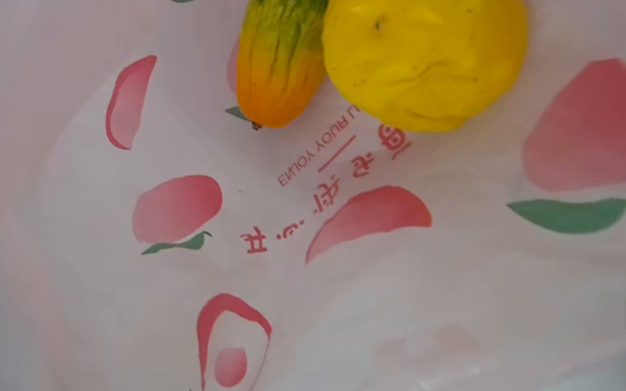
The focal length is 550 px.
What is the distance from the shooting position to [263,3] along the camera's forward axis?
0.274 m

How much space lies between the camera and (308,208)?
0.305m

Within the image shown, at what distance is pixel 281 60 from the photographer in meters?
0.275

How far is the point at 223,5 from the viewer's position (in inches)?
13.50

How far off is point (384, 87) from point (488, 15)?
0.041 m

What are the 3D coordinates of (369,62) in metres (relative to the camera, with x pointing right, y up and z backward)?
(0.019, 0.047, -0.214)

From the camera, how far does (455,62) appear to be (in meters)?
0.209

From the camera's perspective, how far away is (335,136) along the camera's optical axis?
11.65 inches

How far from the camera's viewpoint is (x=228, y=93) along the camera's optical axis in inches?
13.41

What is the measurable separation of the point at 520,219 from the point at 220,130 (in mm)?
182

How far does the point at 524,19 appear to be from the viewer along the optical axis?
226 millimetres

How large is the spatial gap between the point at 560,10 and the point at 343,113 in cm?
10.2

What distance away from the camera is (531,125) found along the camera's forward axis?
0.240 meters

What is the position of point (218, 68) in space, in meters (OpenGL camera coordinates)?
(-0.064, 0.077, -0.347)

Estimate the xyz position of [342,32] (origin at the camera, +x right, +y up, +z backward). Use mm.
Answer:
(9, 60, -219)
